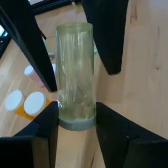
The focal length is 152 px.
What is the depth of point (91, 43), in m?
0.095
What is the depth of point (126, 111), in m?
0.301
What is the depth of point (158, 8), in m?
0.402
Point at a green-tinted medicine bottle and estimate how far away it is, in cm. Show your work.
Location: (75, 70)
Edge pixels: (72, 22), (77, 130)
Apparent size = sqrt((77 - 72)**2 + (130 - 22)**2) = 108 px
Real size ~ 6.7 cm
Depth = focal length * real size / apparent size = 152 * 6.7 / 108 = 9.4 cm
